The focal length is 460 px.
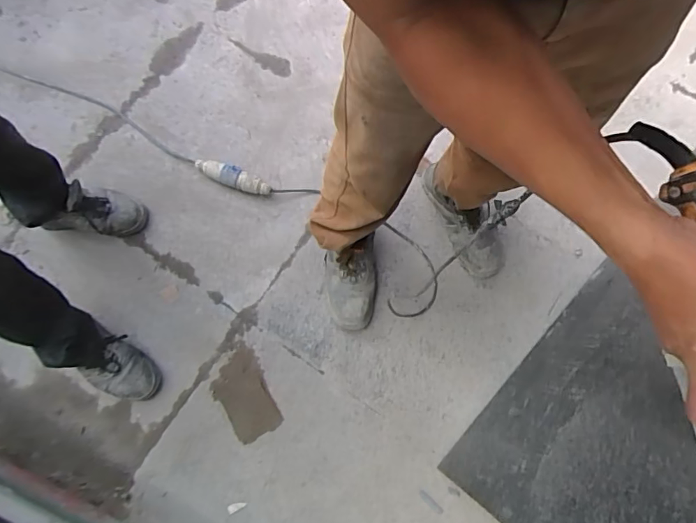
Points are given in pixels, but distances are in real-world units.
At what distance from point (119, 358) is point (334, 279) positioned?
19.99 inches

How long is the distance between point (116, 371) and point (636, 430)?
0.981 metres

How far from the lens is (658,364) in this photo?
2.304 ft

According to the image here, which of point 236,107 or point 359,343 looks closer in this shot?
point 359,343

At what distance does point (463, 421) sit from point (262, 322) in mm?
516

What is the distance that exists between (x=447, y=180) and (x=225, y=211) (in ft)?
1.803

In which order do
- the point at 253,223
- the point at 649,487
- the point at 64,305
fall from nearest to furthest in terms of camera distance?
the point at 649,487
the point at 64,305
the point at 253,223

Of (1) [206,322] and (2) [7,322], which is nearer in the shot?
(2) [7,322]

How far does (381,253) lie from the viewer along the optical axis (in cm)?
114.5

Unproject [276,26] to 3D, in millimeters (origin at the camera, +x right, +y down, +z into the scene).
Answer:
(-198, -644, 1281)

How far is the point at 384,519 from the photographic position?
0.989 meters

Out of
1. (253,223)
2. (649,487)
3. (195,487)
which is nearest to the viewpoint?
(649,487)

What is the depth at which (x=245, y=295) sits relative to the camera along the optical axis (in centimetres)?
111.4

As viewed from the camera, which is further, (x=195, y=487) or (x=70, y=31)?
(x=70, y=31)

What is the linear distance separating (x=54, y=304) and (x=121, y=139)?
47.4 centimetres

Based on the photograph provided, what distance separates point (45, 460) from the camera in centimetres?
100.2

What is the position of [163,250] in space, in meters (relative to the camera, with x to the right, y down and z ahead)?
(-0.453, -0.027, 1.135)

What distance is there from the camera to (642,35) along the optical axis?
50.1 centimetres

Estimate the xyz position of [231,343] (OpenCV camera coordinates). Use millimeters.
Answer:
(-274, 192, 1086)

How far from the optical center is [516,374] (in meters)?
1.053

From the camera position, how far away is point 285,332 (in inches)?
43.20

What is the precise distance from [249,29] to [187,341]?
85.0 cm

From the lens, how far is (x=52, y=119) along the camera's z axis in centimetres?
117.2
